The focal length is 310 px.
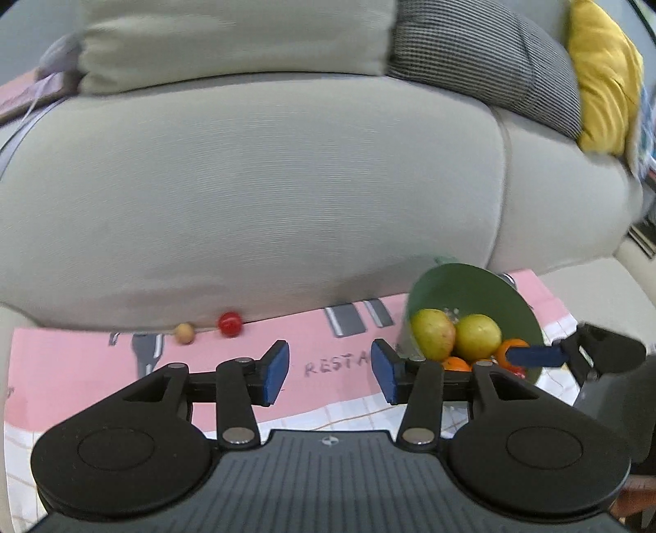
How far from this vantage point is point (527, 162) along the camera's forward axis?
1.388ft

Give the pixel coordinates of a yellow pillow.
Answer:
[603,74]

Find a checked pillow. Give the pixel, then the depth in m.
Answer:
[487,61], 0.330 m

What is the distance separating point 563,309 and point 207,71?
672 millimetres

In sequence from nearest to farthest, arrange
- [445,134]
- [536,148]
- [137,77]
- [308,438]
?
[308,438], [137,77], [445,134], [536,148]

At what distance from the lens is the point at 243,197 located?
1.015 ft

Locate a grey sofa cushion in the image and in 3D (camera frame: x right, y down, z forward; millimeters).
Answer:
(254, 197), at (-84, -82, 314)

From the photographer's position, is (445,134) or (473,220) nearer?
(445,134)

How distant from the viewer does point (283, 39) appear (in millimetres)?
268

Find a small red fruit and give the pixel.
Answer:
(230, 323)

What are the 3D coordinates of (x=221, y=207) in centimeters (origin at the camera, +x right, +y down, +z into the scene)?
(-12.0, -7.1, 30.6)

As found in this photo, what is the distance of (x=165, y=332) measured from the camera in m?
0.34

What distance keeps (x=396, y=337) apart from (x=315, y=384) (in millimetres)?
122

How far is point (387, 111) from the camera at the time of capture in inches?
12.98

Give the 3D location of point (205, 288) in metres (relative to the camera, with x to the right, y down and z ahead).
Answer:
(-0.151, 0.017, 0.337)

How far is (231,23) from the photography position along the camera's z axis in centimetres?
23.4

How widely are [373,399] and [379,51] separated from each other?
17.20 inches

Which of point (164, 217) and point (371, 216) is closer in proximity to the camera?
point (164, 217)

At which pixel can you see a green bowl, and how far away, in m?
[463,287], 0.398 m

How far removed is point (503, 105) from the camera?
0.40 m

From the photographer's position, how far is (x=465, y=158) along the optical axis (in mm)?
381

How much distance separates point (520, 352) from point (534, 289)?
0.37 meters

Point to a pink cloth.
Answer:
(311,340)
